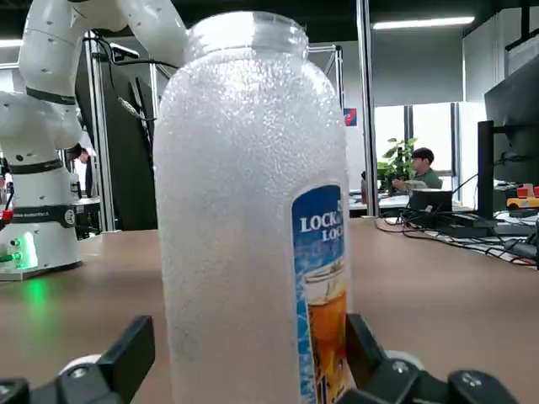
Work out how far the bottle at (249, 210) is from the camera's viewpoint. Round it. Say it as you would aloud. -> Five inches
